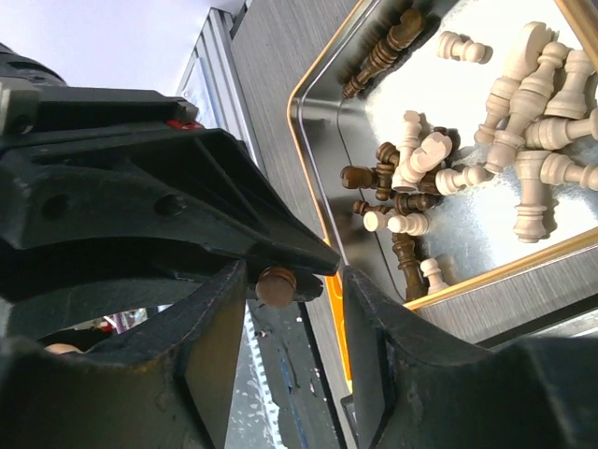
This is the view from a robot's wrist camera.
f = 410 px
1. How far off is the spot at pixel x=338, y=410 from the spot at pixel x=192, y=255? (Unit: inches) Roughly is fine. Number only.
11
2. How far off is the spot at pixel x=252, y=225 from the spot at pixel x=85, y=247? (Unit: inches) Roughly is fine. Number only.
2
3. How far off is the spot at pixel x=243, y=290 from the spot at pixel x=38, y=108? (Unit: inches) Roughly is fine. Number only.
3
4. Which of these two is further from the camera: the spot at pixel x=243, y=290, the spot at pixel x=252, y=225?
spot at pixel x=252, y=225
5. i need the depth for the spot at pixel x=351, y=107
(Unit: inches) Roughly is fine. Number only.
13
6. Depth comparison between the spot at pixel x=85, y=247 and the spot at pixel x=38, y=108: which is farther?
spot at pixel x=85, y=247
